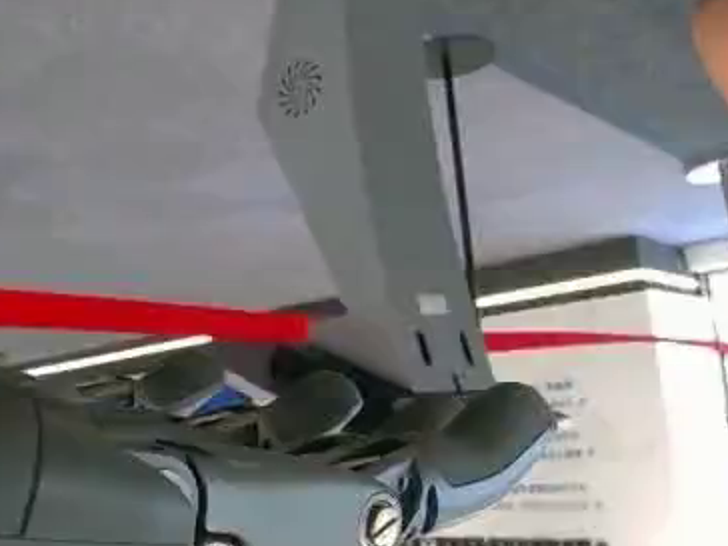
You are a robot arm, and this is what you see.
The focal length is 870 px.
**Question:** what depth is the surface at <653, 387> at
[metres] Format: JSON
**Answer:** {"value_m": 5.161}

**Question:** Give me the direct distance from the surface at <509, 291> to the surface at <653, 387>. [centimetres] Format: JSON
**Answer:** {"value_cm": 100.1}

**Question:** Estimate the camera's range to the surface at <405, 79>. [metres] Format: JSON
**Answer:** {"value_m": 1.353}

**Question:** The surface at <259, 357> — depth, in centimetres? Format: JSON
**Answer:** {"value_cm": 125.4}

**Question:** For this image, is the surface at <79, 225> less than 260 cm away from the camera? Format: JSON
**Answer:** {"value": false}

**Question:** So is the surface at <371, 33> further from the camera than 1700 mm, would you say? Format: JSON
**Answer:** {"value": false}

